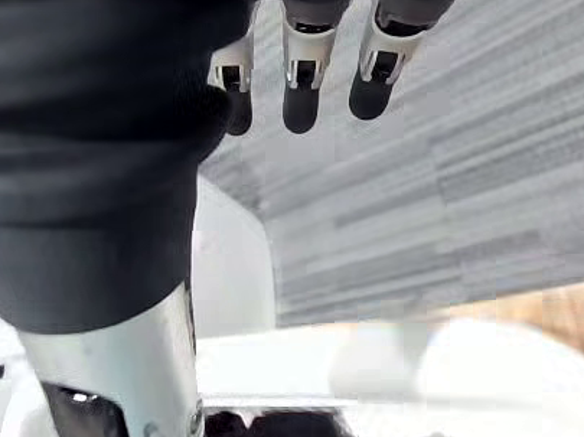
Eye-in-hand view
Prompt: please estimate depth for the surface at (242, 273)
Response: Estimated at 876 millimeters.

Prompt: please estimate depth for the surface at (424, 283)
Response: Estimated at 708 millimeters.

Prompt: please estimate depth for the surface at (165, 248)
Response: Estimated at 59 millimeters.

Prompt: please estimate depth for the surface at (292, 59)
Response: Estimated at 158 millimeters.

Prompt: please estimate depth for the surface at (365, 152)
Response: Estimated at 841 millimeters.

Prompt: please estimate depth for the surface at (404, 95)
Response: Estimated at 819 millimeters.

